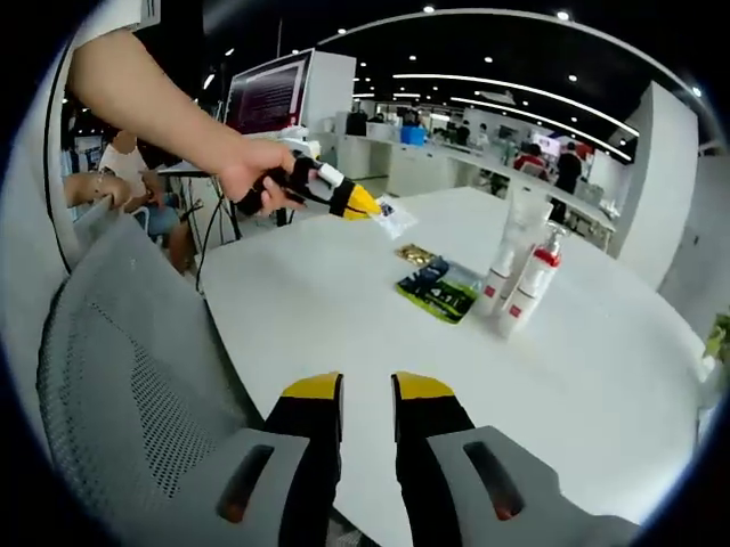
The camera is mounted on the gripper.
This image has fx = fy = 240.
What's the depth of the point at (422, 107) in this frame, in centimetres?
Maybe 470.2 centimetres.
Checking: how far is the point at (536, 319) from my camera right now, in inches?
Around 12.6 inches.
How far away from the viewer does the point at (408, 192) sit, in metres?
Depth: 2.878 metres.
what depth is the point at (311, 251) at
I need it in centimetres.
It's 43.8 centimetres away.
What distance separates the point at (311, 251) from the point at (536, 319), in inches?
My estimate is 16.4 inches.
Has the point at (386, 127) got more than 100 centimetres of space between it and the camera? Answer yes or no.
yes
